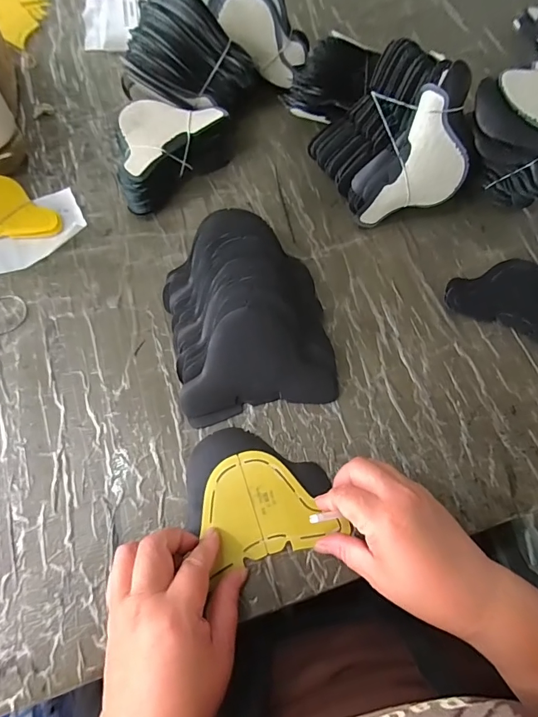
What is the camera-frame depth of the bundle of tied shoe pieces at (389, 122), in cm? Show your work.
Opposite edges: (389, 43), (389, 215)
Real span across the line of sight: about 18.2 cm
Span in the image = 215 - 43 = 172 px
Focal length: about 410 px
Depth = focal length * real span / span in the image = 410 * 18.2 / 172 = 43.4 cm
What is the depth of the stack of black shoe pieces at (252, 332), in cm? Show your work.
Opposite edges: (224, 208), (261, 404)
Real span across the line of sight: about 18.7 cm
Span in the image = sqrt((261 - 224)^2 + (404 - 208)^2) = 199 px
Depth = focal length * real span / span in the image = 410 * 18.7 / 199 = 38.5 cm
